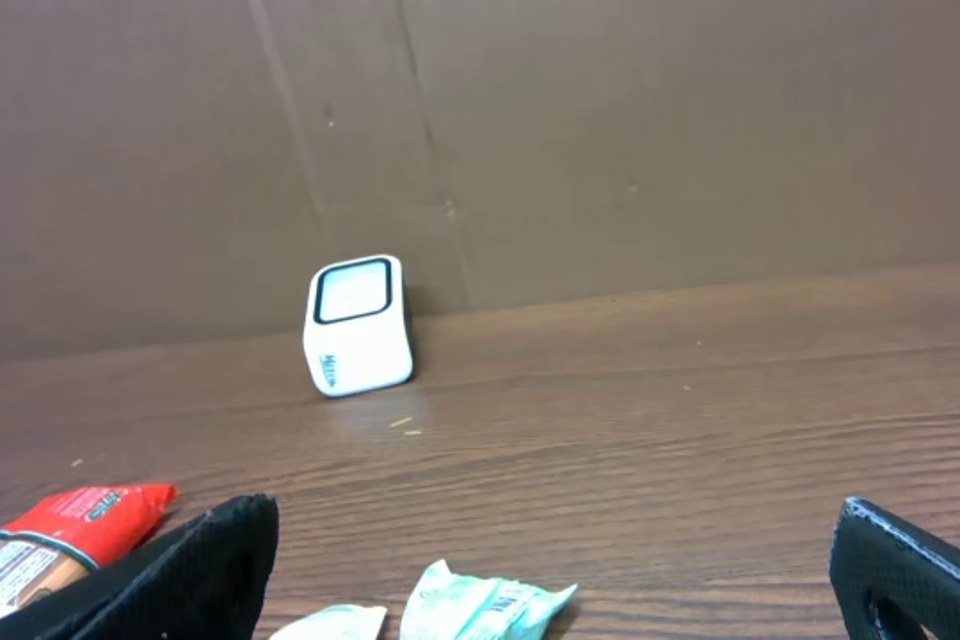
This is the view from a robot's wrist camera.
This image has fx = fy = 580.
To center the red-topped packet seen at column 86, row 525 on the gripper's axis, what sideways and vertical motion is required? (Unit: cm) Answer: Left by 29 cm / down by 20 cm.
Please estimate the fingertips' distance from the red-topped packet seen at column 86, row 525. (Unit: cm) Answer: 40 cm.
